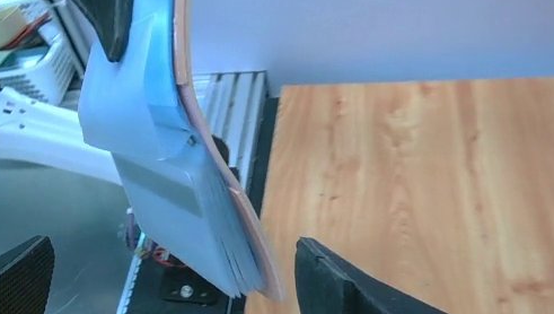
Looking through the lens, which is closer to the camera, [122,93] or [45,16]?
[122,93]

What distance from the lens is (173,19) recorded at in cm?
15.4

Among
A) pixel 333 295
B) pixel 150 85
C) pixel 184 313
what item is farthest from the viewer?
pixel 184 313

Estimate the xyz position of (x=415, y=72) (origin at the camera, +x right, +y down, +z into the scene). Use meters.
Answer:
(0.202, -0.124, 0.777)

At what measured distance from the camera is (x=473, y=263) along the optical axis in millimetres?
549

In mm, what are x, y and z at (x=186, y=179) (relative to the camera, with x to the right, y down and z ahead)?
(-32, 8, 166)

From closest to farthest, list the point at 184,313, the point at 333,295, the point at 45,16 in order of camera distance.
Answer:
the point at 333,295, the point at 184,313, the point at 45,16

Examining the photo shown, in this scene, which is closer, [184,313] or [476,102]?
[184,313]

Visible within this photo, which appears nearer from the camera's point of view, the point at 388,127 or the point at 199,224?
the point at 199,224

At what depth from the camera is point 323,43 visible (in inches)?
29.68

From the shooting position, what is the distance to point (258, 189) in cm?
65.2

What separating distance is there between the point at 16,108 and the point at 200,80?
15.10 inches

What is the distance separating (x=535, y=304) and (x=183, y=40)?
49.2cm

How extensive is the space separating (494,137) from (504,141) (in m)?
0.013

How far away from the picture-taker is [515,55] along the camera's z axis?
2.439 ft

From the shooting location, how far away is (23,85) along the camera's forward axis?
0.749 metres

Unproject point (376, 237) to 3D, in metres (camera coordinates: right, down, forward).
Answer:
(0.111, 0.093, 0.580)

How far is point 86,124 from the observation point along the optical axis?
0.208 metres

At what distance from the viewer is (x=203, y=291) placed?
21.35 inches

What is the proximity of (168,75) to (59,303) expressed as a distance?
0.500m

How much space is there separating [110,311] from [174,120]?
0.456m

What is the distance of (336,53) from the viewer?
0.766 metres

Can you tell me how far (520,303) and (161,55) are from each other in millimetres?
486
